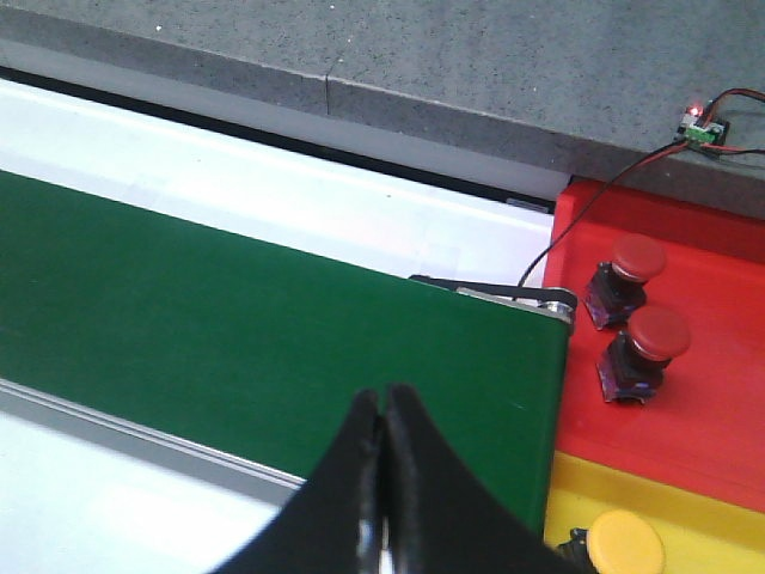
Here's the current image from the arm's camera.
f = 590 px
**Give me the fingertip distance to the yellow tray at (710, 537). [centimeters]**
around 34.5 centimeters

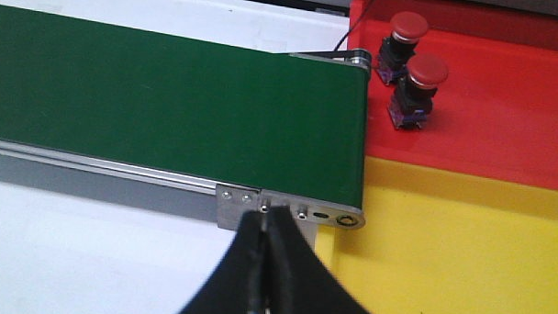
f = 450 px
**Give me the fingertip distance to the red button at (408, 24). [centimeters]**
around 39.3 centimeters

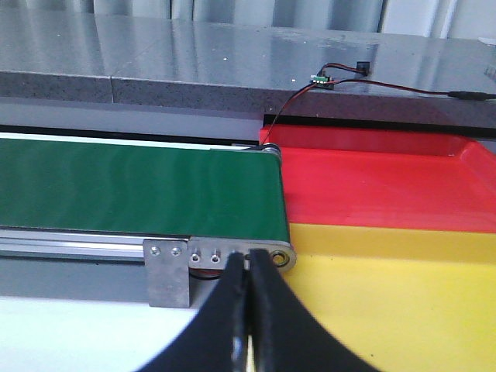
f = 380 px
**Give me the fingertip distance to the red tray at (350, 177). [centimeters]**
around 42.4 centimeters

